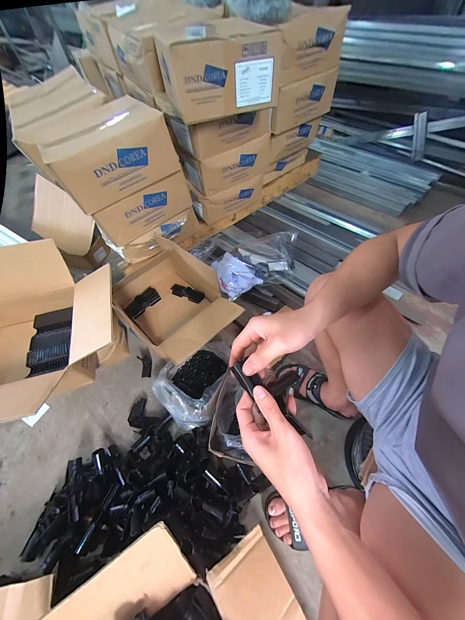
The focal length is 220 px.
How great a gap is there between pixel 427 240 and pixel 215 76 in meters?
0.599

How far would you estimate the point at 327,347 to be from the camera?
0.498 meters

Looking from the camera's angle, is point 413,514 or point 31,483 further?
point 31,483

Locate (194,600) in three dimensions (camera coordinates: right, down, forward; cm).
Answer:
(-6.9, 52.5, 39.5)

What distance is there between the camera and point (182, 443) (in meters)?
0.583

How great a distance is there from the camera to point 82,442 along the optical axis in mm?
654

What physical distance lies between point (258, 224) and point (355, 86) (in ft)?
4.480

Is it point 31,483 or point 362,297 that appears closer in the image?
point 362,297

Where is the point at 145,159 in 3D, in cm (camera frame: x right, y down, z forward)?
(-23.0, -39.8, 58.0)

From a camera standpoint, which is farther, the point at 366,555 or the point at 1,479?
the point at 1,479

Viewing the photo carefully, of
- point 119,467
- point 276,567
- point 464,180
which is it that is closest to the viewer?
point 276,567

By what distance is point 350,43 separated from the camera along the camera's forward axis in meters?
1.444

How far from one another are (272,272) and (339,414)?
547 millimetres

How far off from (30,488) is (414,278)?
1022 mm

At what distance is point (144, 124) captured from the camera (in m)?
0.585

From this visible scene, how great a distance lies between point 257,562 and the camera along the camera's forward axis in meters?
0.455

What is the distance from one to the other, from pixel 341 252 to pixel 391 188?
744 mm

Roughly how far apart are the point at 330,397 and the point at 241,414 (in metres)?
0.418

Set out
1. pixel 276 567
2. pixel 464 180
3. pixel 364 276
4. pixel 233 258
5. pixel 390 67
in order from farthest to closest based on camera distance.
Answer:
pixel 390 67 → pixel 464 180 → pixel 233 258 → pixel 276 567 → pixel 364 276

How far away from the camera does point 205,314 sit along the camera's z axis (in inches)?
28.02

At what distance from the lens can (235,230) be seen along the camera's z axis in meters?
1.037

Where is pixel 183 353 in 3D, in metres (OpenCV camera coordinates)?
(-0.134, 0.119, 0.604)

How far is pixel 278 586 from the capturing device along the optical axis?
1.438 feet
